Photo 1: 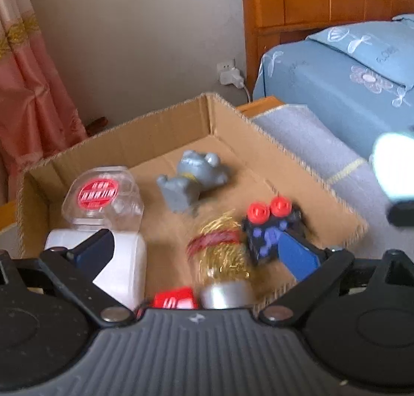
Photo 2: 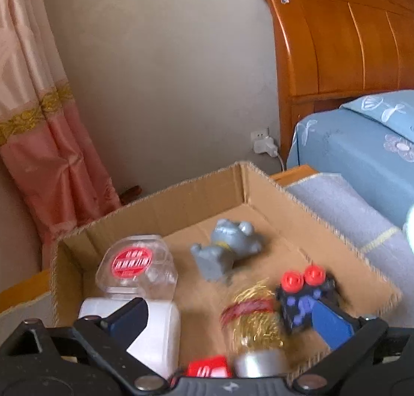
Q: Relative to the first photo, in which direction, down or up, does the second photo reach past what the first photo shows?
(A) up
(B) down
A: (A) up
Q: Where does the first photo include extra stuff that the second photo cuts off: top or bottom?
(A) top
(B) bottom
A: (B) bottom
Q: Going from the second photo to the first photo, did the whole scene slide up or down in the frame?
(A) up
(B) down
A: (A) up
